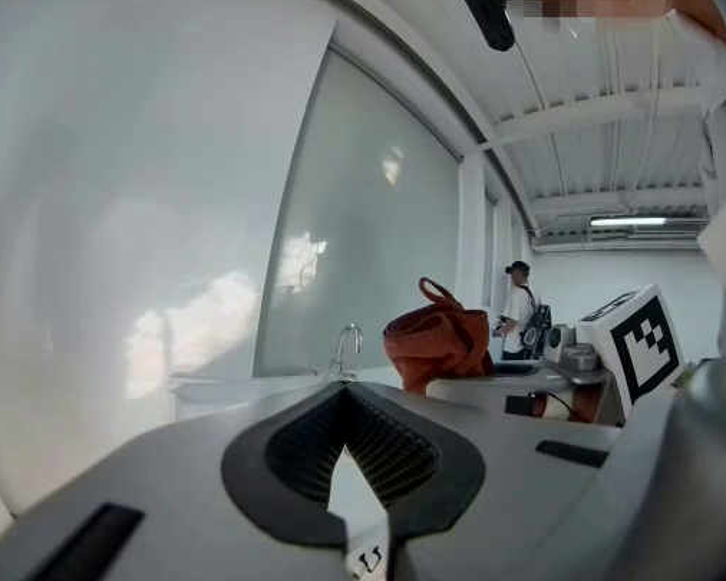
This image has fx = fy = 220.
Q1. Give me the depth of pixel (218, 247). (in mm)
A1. 535 mm, roughly.

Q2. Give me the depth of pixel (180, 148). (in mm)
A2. 425 mm, roughly.

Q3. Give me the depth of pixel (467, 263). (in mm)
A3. 1947 mm, roughly.

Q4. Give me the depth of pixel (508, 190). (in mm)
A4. 2797 mm, roughly.

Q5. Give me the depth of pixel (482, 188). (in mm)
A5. 2039 mm, roughly.

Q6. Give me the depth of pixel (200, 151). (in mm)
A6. 466 mm, roughly.

